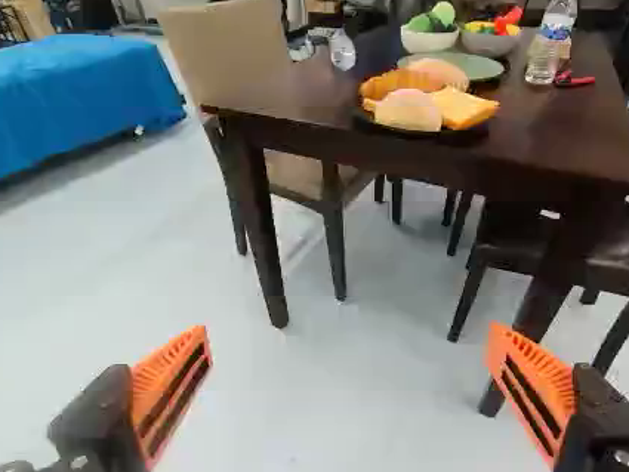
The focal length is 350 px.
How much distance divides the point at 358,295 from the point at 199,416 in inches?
23.82

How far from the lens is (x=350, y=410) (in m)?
0.89

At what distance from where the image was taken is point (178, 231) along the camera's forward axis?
5.238 feet

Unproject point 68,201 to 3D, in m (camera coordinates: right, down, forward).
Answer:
(-1.194, -0.162, 1.852)

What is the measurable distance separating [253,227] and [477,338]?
743 mm

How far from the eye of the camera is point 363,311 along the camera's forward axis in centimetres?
115.4

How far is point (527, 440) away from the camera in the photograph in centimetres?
78.3

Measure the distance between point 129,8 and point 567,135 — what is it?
20.716 feet

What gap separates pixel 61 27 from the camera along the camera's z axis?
18.527 feet

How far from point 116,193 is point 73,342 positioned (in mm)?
946

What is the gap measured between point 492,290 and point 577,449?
3.940 feet

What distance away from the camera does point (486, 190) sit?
53.4 centimetres

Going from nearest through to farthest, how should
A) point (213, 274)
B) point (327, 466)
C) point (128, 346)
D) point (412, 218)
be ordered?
point (327, 466) < point (128, 346) < point (213, 274) < point (412, 218)

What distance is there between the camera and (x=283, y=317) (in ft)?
3.63

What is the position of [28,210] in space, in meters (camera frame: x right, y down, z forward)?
(-1.351, -0.115, 1.806)

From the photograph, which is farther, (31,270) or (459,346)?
(31,270)

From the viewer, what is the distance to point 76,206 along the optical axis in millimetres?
1815

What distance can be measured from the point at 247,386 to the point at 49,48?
233.1cm

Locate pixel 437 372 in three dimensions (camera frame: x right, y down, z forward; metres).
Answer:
(0.350, 0.387, 0.953)

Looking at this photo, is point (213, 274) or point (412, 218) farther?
point (412, 218)

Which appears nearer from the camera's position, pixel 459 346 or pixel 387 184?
pixel 459 346

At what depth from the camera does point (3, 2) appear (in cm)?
540.0

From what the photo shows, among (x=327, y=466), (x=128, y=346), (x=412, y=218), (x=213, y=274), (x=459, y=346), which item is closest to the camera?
(x=327, y=466)
